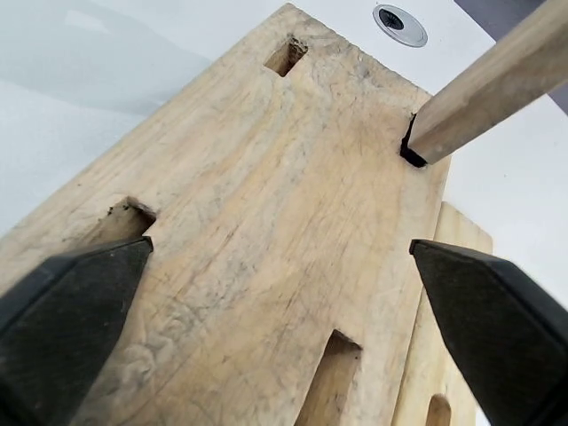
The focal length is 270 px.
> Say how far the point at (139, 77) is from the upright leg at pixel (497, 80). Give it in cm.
17 cm
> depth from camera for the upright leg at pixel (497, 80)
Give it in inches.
4 in
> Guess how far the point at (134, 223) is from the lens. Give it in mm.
102 mm
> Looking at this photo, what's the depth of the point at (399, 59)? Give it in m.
0.23 m
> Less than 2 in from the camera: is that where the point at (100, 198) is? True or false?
false
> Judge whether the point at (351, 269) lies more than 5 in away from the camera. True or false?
false
